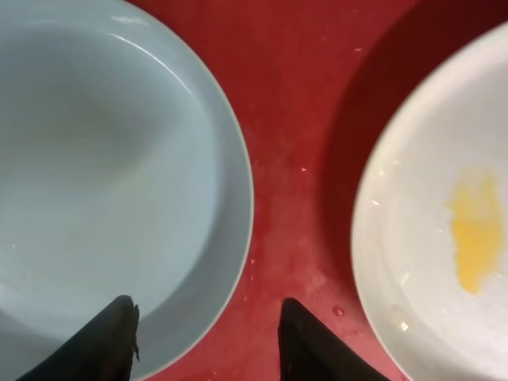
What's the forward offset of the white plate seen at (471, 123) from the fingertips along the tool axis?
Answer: About 0.08 meters
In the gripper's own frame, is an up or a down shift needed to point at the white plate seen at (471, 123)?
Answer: Up
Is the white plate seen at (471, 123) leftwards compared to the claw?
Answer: No
